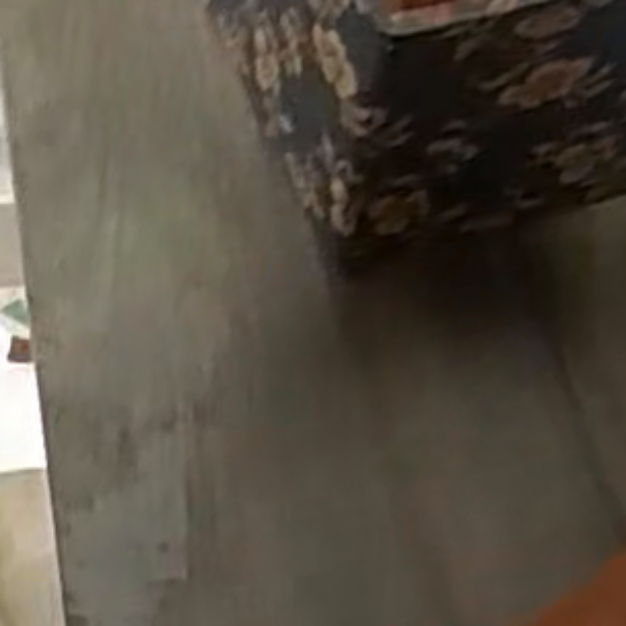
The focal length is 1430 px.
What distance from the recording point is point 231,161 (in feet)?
1.207

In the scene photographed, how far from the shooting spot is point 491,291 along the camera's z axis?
14.08 inches

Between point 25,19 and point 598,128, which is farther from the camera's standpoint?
point 25,19

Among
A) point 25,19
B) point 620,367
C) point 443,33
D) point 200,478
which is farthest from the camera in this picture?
point 25,19

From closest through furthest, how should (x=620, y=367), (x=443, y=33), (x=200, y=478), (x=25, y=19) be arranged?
(x=443, y=33), (x=200, y=478), (x=620, y=367), (x=25, y=19)

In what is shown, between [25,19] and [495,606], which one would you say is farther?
[25,19]

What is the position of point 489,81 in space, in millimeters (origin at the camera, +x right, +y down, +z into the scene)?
(37, -49, 307)

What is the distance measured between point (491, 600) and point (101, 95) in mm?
165

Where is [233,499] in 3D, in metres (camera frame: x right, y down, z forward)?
(-0.018, 0.041, 0.322)

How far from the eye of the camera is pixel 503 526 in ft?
1.061

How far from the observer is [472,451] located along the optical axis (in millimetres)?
334

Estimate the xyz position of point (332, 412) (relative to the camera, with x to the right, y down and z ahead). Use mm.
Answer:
(4, 23, 334)

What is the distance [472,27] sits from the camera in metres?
0.292

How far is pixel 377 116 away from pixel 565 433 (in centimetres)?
9.1

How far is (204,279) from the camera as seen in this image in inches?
13.79

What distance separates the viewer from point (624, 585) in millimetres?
307

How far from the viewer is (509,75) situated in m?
0.308

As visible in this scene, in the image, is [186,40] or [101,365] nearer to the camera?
[101,365]

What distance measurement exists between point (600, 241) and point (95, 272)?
0.129 meters

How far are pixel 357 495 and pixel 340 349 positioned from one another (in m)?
0.037

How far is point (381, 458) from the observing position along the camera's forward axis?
32.8 centimetres

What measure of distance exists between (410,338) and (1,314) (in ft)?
2.883

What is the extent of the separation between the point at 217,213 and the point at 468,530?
101mm
